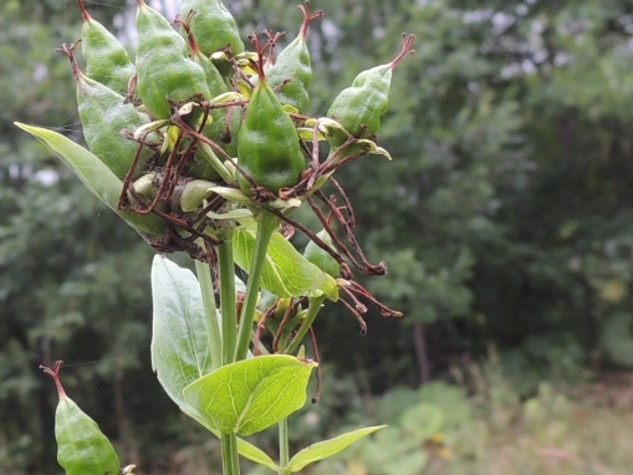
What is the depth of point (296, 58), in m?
0.183
